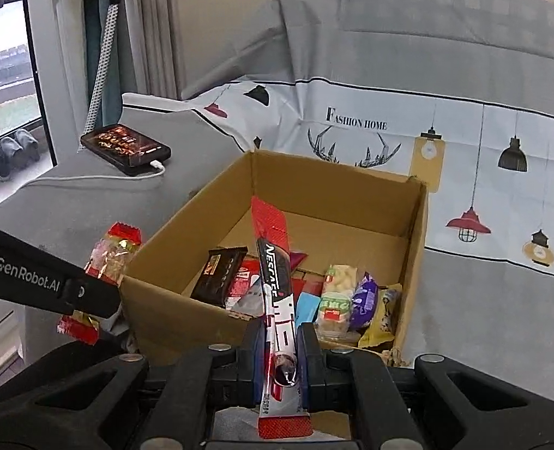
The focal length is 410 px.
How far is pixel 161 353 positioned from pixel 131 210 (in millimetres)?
182

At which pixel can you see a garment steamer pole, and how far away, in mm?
[105,31], 828 mm

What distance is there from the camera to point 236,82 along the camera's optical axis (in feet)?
2.964

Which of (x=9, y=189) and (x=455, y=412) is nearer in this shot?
(x=455, y=412)

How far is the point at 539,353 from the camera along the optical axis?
0.427 m

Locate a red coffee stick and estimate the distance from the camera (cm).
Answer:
(278, 282), 14.8 cm

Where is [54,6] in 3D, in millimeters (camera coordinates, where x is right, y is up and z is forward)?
(-670, 660, 969)

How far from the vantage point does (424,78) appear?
731 millimetres

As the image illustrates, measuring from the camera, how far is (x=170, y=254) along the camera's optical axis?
1.565ft

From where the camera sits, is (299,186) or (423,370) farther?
(299,186)

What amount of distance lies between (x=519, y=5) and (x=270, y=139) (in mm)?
594

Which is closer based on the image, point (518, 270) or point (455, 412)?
point (455, 412)

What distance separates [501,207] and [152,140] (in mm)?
599

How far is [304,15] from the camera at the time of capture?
79.7 cm

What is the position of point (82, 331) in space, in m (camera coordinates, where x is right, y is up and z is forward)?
(-0.103, -0.055, 0.193)

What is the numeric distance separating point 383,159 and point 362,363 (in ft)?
2.363

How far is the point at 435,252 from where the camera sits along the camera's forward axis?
628mm

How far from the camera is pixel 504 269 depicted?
1.887 ft

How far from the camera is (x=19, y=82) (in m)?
2.234
